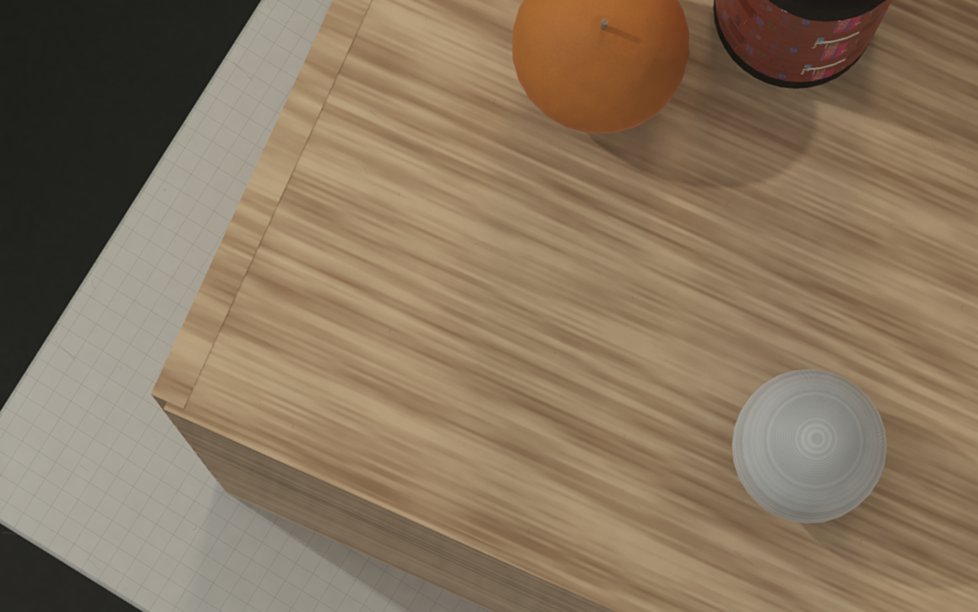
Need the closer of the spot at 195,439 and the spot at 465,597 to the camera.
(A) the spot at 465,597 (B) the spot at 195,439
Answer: B
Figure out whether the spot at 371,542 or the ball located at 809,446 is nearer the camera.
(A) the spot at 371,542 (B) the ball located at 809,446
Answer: B
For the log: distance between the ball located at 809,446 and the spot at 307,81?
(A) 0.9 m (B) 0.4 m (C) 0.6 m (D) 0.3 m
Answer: D
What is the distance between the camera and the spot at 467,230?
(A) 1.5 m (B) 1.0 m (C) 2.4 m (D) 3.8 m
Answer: A
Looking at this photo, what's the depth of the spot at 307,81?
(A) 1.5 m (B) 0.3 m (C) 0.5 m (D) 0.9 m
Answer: A
